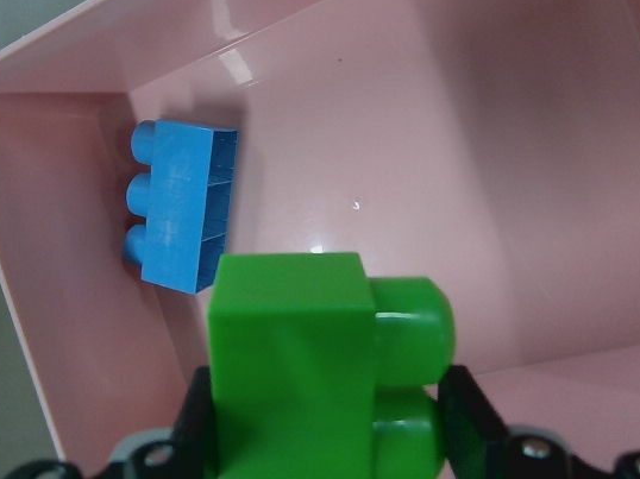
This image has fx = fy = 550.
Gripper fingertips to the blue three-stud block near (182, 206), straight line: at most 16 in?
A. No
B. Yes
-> B. Yes
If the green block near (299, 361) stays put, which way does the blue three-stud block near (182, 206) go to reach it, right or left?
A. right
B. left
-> A. right
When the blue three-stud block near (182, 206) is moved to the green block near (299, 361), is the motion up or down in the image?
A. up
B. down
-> B. down
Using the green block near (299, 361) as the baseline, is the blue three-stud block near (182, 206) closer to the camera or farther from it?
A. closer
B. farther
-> B. farther
